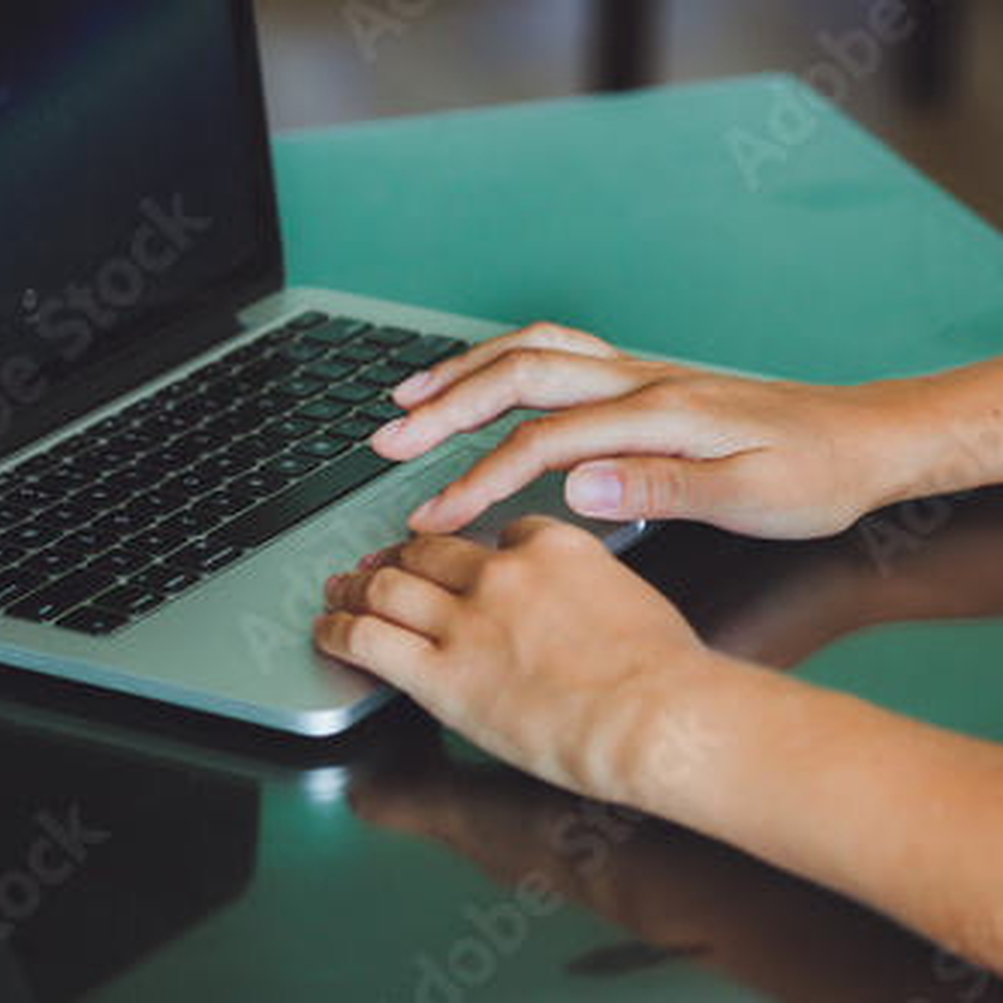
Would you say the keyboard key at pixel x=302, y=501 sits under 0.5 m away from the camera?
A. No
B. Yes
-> A.
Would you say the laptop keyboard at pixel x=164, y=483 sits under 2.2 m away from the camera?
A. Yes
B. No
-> A.
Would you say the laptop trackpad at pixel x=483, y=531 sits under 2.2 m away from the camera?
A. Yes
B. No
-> A.
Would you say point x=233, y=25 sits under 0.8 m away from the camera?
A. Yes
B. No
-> B.
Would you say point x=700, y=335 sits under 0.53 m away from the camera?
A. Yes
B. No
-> B.
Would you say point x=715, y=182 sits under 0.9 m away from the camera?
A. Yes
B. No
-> B.
